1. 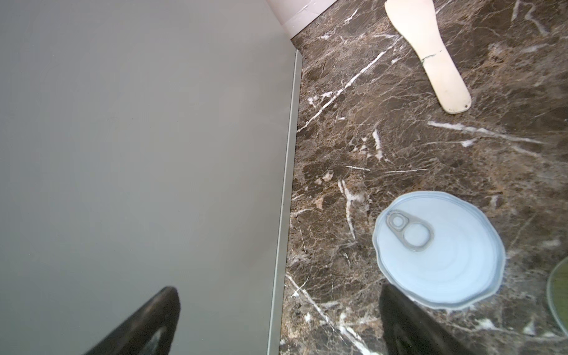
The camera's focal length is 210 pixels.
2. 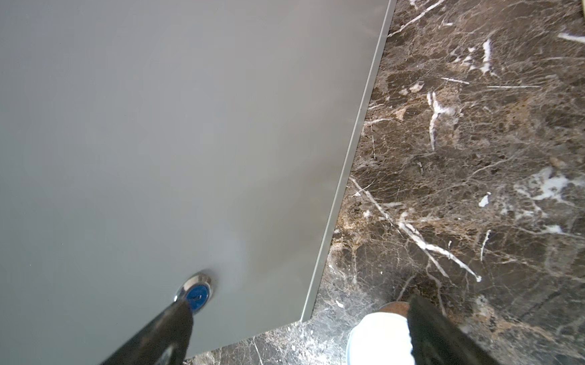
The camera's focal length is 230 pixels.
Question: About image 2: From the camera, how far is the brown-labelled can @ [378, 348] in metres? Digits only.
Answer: 0.178

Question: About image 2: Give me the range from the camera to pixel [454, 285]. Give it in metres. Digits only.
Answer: 0.207

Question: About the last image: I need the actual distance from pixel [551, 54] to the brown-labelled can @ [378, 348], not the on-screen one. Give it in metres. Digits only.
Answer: 0.303

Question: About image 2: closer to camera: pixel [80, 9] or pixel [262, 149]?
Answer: pixel [80, 9]

